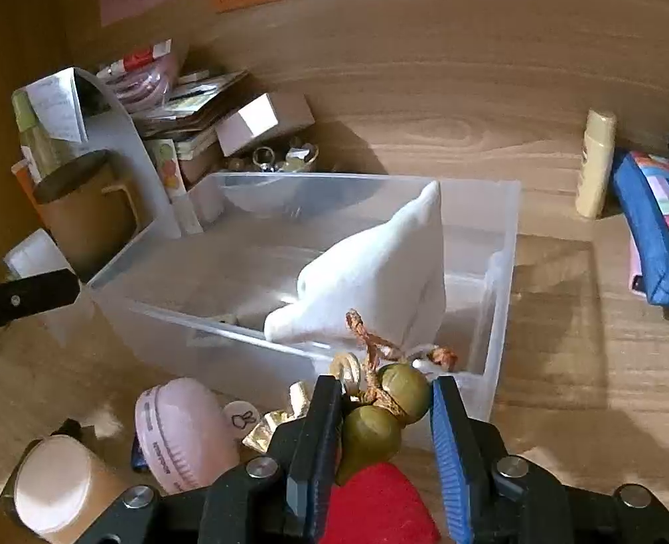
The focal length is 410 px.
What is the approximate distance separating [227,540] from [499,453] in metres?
0.060

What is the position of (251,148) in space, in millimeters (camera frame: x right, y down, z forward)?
(-84, -122, 390)

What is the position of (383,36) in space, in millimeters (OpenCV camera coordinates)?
(40, -223, 340)

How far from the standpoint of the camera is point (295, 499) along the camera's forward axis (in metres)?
0.068

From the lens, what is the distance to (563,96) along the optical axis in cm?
31.2

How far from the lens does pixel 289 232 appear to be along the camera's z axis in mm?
362

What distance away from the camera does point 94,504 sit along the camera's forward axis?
136mm

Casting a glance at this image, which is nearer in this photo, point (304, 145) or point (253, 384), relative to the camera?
point (253, 384)

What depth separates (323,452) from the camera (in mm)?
81

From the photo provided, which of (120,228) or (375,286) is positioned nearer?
(375,286)

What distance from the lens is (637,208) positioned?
243 millimetres

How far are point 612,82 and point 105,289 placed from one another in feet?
1.482

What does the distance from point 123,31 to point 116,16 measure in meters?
0.025

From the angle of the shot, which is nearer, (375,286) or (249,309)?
(375,286)

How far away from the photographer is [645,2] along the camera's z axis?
220 mm

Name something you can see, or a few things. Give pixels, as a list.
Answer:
- clear box (494, 260)

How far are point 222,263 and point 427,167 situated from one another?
0.743 feet

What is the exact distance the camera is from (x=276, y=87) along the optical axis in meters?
0.407
